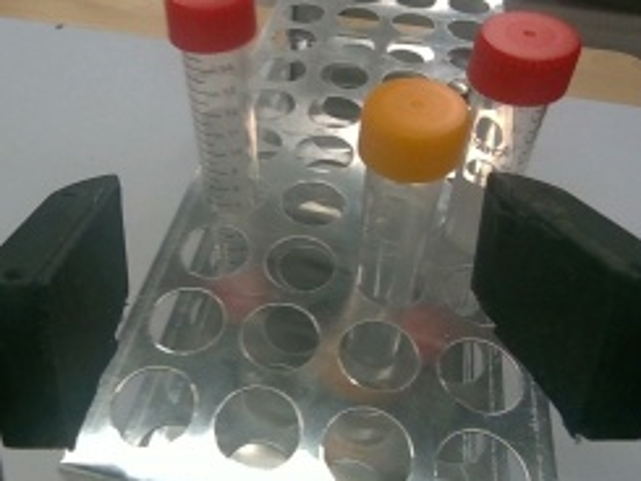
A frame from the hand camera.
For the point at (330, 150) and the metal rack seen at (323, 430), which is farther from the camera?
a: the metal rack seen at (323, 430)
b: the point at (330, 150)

b

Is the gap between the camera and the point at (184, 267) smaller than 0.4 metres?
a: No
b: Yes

b

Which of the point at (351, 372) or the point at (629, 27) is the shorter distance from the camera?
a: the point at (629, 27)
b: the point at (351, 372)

b

